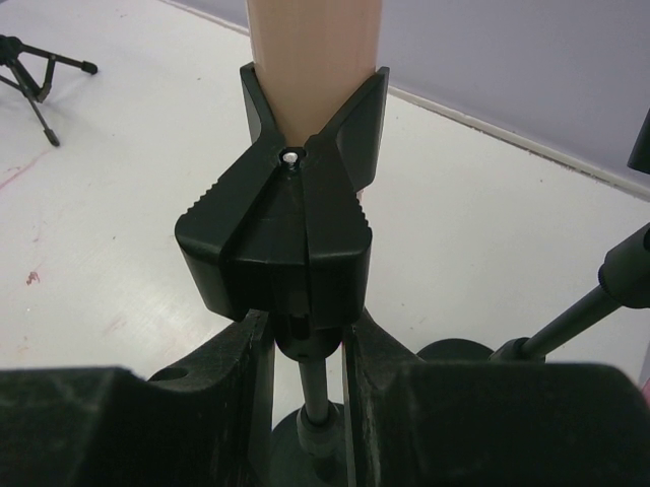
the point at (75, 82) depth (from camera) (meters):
0.596
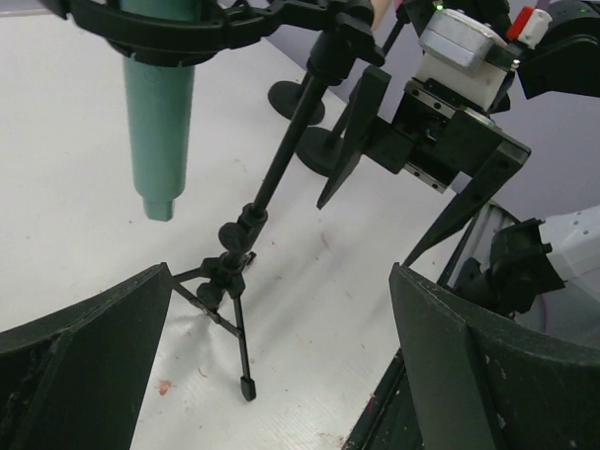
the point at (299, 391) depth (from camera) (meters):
0.382
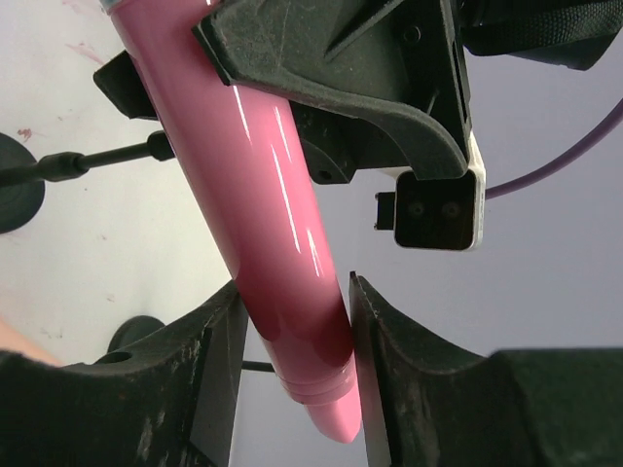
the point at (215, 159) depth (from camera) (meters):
0.090
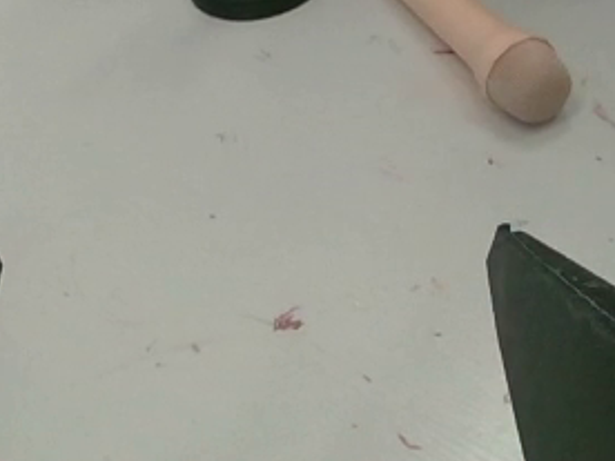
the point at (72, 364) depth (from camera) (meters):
0.468
